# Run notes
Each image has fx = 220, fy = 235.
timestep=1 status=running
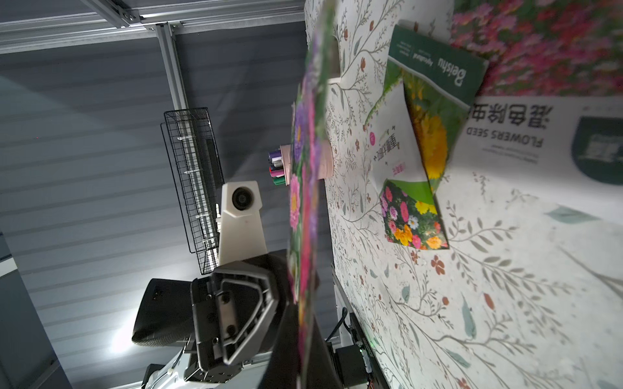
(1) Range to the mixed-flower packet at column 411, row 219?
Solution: 21.7 centimeters
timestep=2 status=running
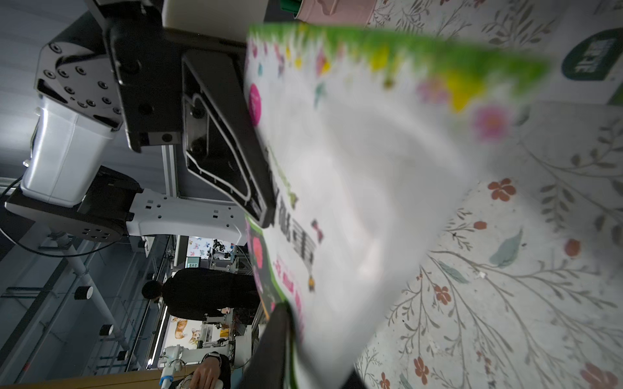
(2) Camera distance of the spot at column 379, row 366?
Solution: 25.7 centimeters
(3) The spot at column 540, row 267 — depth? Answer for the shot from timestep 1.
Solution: 11.3 centimeters
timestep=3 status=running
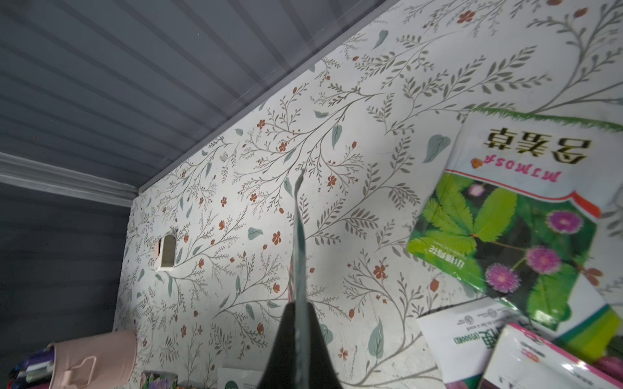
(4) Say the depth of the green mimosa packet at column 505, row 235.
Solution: 18.1 centimeters
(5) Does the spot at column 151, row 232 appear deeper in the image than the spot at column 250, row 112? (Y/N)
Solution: Y
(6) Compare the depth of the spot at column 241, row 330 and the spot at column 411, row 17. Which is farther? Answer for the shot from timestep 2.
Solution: the spot at column 241, row 330
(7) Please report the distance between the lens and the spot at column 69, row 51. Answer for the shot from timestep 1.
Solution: 55.8 centimeters
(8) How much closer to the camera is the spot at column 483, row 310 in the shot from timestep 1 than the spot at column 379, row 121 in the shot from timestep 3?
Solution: 12.2 centimeters
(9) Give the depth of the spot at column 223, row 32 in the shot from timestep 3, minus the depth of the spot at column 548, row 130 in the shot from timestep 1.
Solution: 23.5 centimeters
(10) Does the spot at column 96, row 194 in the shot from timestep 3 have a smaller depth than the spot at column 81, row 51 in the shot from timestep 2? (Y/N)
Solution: N
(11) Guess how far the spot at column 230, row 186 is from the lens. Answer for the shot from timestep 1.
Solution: 19.9 centimeters
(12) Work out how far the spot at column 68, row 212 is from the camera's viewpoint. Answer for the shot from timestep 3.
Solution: 54.6 centimeters
